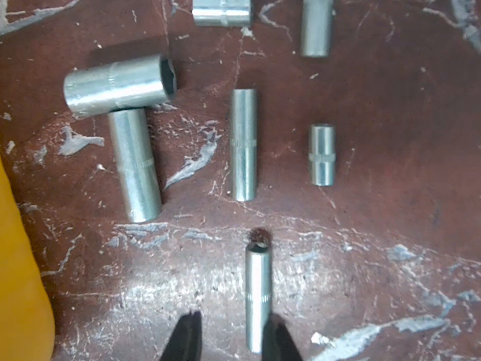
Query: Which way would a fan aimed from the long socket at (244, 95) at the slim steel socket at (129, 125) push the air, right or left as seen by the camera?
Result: Left.
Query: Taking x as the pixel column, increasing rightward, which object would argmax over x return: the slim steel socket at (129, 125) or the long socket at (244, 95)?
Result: The long socket.
